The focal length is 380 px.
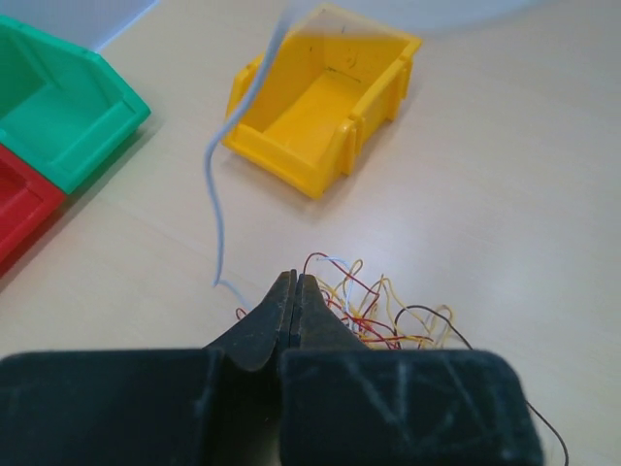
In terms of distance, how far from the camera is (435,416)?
0.030m

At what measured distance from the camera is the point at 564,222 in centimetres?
35.4

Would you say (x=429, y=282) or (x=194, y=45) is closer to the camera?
(x=429, y=282)

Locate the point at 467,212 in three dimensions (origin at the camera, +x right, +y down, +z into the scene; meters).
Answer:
(0.147, -0.025, 0.362)

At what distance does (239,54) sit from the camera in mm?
475

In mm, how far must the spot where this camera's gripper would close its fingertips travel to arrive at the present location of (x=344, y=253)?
198

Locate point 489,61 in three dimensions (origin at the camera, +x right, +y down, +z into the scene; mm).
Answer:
(215, -215, 458)

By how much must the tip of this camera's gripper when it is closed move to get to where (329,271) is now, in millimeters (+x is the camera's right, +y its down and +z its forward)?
(20, 13, 188)

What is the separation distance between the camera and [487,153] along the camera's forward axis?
1.291 ft

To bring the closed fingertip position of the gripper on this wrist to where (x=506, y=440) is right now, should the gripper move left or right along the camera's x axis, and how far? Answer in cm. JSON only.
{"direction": "right", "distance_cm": 2.1}

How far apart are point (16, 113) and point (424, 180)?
1.511 feet

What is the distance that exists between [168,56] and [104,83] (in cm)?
12.7

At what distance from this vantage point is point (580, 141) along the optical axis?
398mm

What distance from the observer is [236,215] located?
14.41 inches

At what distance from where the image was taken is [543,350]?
0.986ft

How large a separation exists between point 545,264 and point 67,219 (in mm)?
450

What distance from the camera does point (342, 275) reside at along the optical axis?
33.5 centimetres

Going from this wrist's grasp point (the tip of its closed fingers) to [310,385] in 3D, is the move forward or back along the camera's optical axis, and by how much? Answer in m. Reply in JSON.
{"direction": "back", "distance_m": 0.117}

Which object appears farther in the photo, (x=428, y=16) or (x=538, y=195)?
(x=428, y=16)

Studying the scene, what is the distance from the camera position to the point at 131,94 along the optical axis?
14.88 inches

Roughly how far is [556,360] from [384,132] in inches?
10.45

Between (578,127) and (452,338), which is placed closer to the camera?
(452,338)

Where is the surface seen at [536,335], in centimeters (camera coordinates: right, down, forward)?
(18.1, 7.9, 30.6)

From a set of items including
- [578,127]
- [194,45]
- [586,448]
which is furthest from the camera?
[194,45]

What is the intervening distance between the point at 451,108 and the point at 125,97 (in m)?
0.346

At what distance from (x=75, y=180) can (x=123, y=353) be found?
1.253 ft

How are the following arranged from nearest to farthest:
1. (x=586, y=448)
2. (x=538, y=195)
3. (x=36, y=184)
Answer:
(x=586, y=448)
(x=36, y=184)
(x=538, y=195)
